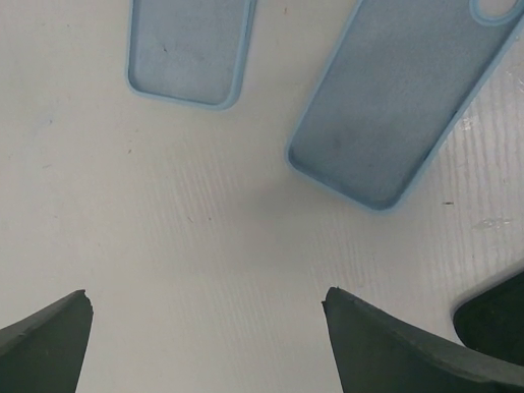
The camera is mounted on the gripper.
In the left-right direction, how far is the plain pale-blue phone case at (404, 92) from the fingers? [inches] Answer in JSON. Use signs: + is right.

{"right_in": 4.2}

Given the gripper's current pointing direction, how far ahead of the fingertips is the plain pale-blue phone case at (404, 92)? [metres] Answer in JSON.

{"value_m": 0.121}

